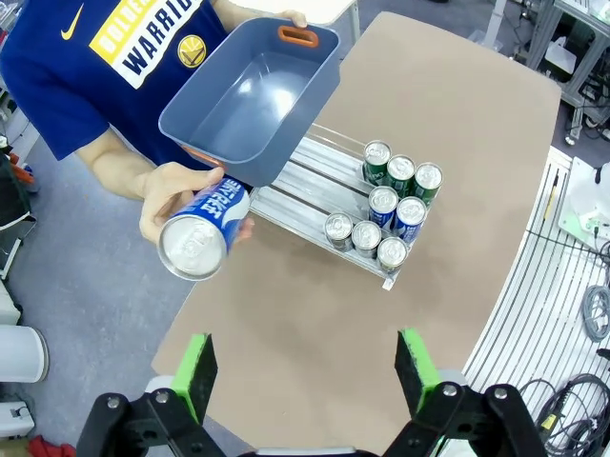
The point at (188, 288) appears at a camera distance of 1681 mm.
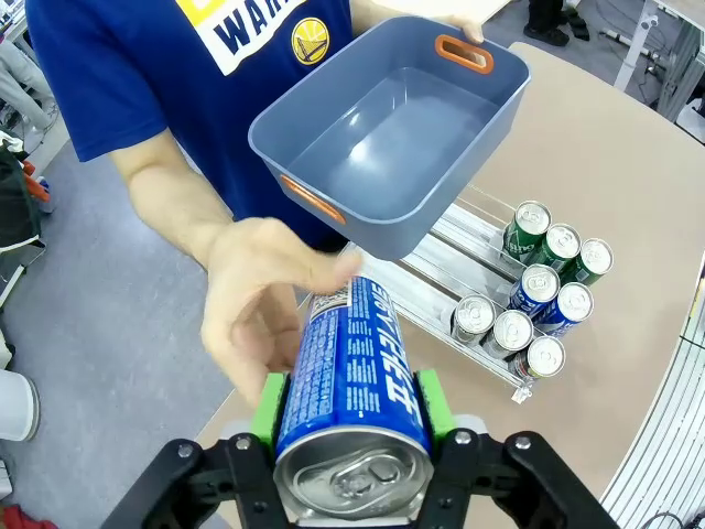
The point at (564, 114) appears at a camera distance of 719 mm.
